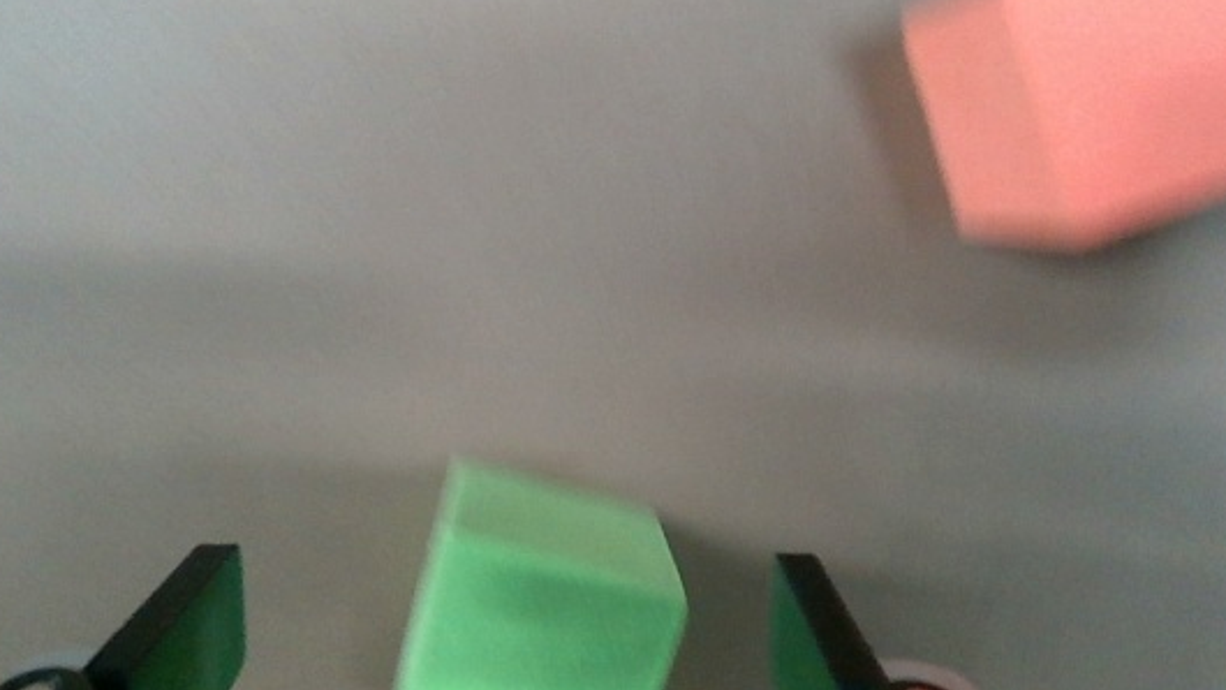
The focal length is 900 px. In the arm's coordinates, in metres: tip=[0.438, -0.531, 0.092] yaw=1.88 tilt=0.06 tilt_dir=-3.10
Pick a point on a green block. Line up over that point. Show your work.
Green block: at (549, 607)
Where the gripper would land: (525, 459)
Gap right in the picture ≈ 0.007 m
Gap up in the picture ≈ -0.018 m
Picture right, in the arm's axes = (cos(yaw), sin(yaw)) = (cos(1.88), sin(1.88)) = (-0.304, 0.953)
Picture up, in the arm's axes = (-sin(yaw), cos(yaw)) = (-0.953, -0.304)
Move = gap right × picture right + gap up × picture up = 0.007 × (-0.304, 0.953) + (-0.018) × (-0.953, -0.304) = (0.015, 0.012) m
New position = tip + move = (0.438, -0.531) + (0.015, 0.012) = (0.453, -0.519) m
Distance to move = √(0.015² + 0.012²) = 0.019 m
Lined up before the move (within 0.02 m)? 0.019 < 0.02, so yes
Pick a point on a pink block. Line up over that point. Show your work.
Pink block: at (1104, 75)
Where the gripper would land: (525, 459)
Gap right in the picture ≈ 0.131 m
Gap up in the picture ≈ 0.099 m
Picture right, in the arm's axes = (cos(yaw), sin(yaw)) = (cos(1.88), sin(1.88)) = (-0.304, 0.953)
Picture up, in the arm's axes = (-sin(yaw), cos(yaw)) = (-0.953, -0.304)
Move = gap right × picture right + gap up × picture up = 0.131 × (-0.304, 0.953) + 0.099 × (-0.953, -0.304) = (-0.134, 0.095) m
New position = tip + move = (0.438, -0.531) + (-0.134, 0.095) = (0.304, -0.436) m
Distance to move = √((-0.134)² + 0.095²) = 0.164 m
Lined up before the move (within 0.02 m)? 0.164 ≥ 0.02, so no
